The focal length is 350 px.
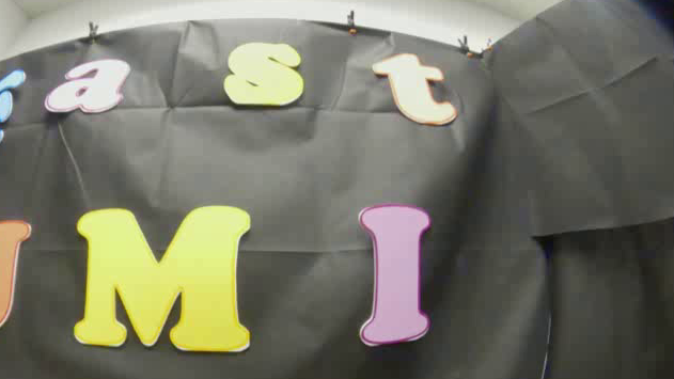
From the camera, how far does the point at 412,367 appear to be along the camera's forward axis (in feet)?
2.096

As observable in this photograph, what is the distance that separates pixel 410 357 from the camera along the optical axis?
0.648 m

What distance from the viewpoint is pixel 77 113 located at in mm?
684

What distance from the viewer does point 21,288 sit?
0.478 m

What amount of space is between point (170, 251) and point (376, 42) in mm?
992

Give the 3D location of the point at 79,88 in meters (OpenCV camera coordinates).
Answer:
(-0.639, -0.369, 0.707)

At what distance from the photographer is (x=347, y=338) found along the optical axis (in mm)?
629

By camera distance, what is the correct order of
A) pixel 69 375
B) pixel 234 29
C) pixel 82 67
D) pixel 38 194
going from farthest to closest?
pixel 234 29 > pixel 82 67 > pixel 38 194 > pixel 69 375

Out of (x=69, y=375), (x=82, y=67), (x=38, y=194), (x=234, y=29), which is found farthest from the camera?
(x=234, y=29)

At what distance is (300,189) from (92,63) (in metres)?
0.735

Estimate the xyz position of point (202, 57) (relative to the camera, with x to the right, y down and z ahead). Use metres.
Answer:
(-0.341, -0.452, 0.872)

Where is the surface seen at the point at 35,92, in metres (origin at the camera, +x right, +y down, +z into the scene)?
(-0.815, -0.411, 0.693)

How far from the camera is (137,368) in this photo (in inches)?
19.43

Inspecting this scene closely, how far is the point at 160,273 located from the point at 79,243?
0.199 m

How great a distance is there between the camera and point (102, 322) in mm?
505

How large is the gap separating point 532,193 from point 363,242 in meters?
0.601

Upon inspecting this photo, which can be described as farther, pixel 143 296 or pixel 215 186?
pixel 215 186

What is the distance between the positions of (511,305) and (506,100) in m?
0.786

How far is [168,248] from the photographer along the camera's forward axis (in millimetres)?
622

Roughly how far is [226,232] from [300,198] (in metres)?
0.179

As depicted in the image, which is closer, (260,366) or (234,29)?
(260,366)

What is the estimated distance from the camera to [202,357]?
54.2 centimetres
